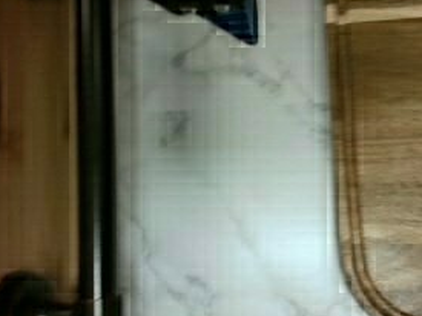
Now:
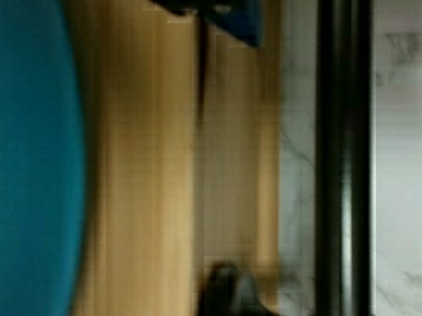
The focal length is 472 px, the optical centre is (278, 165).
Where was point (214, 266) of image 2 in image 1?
[13, 271]
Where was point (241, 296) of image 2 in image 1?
[30, 289]
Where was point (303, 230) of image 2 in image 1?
hidden
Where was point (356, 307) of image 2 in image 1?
[103, 287]
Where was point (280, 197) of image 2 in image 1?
hidden
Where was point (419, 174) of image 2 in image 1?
[194, 205]
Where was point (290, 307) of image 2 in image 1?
hidden
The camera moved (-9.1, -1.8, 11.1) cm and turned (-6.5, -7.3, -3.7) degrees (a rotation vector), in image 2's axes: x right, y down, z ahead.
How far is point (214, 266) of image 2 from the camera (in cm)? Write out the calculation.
Same point in image 1: (13, 271)
Lens distortion: small
With the camera's turn undone = (13, 271) rotated by (6.5, 7.3, 3.7) degrees = (87, 197)
Disparity in x = 87 - 214 = -127 px
Pixels from centre = 87 - 278 = -191 px
Depth = (focal length * move right - pixels from centre * move ahead) / disparity = (472 * (-9.1) - (-191) * 11.1) / (-127) = (-4295.2 - (-2120.1)) / (-127) = -2175.1 / (-127) = 17.1 cm
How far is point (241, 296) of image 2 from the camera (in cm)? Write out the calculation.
Same point in image 1: (30, 289)
Lens distortion: small
With the camera's turn undone = (30, 289) rotated by (6.5, 7.3, 3.7) degrees = (101, 215)
Disparity in x = 101 - 241 = -140 px
Pixels from centre = 101 - 278 = -177 px
Depth = (focal length * move right - pixels from centre * move ahead) / disparity = (472 * (-9.1) - (-177) * 11.1) / (-140) = (-4295.2 - (-1964.7)) / (-140) = -2330.5 / (-140) = 16.6 cm
